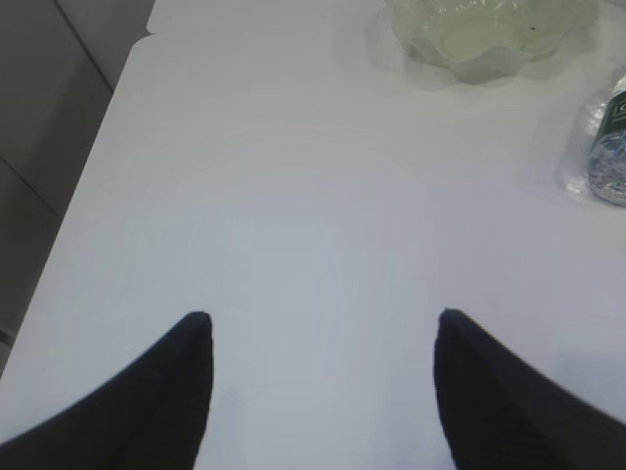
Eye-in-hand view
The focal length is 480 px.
> What margin of depth does the spot at pixel x=200, y=195 have over the spot at pixel x=74, y=336?
3.0 inches.
> camera to the spot at pixel x=100, y=441 distance pls
2.7 inches.
> Range to the spot at pixel x=400, y=387?
13.4 inches.
> How far away does the spot at pixel x=71, y=249 sit from the point where this was shot?
18.6 inches.
> What's the distance from my viewpoint to the spot at pixel x=222, y=102?
22.7 inches.
> For the log: distance between the spot at pixel x=71, y=249 and the spot at pixel x=100, y=441?
17.9 inches.
